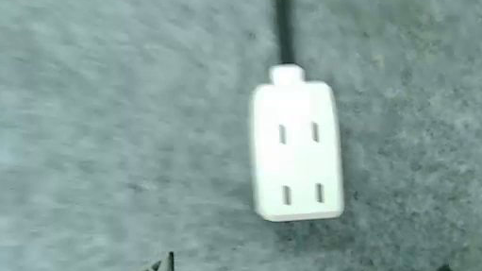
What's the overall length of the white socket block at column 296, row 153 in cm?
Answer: 6 cm
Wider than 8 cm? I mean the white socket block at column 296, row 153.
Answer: Nope
